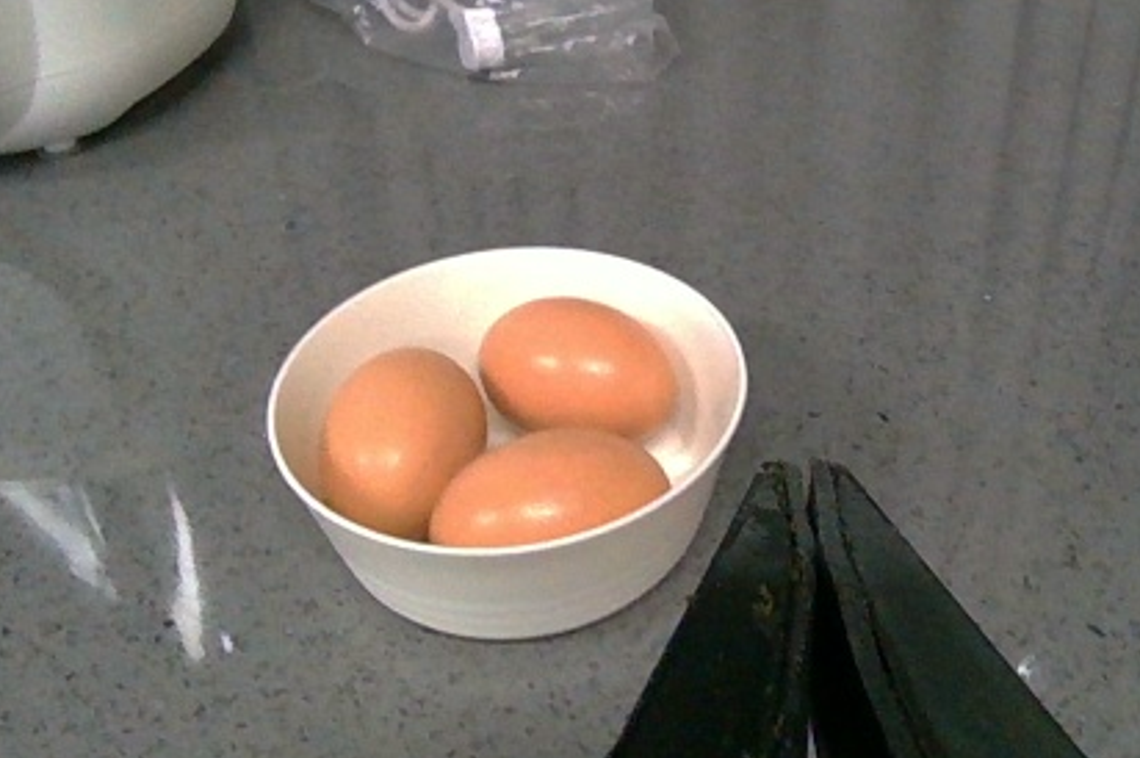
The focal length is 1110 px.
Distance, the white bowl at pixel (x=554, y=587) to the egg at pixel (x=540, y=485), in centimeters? Approximately 2.3 cm
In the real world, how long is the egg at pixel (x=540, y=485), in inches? Approximately 2.0 in
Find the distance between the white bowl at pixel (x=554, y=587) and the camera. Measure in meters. Approximately 0.244 m
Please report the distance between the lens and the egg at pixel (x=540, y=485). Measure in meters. Approximately 0.249 m
